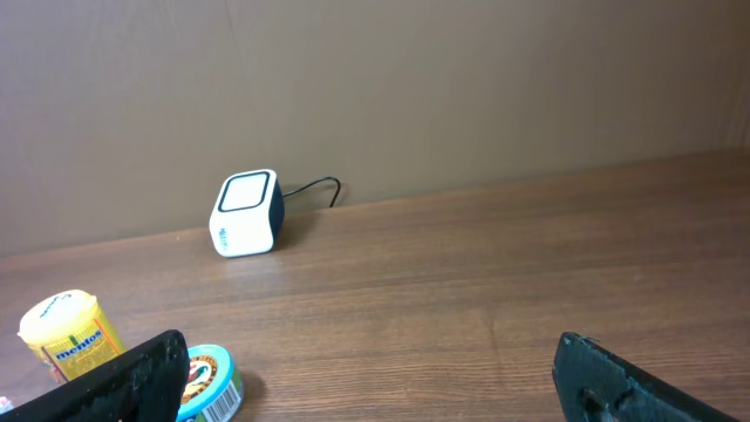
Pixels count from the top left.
The small printed barcode fixed: must the gripper move left to align with it? Answer yes or no.
Answer: yes
To close up the space between the gripper and the yellow bottle, which way should the gripper move sideways?
Answer: left
What's the vertical direction in the image for the gripper to approach the small printed barcode?
Answer: down
To get to the yellow bottle, does the small printed barcode need to travel up or down in the frame?
Answer: up
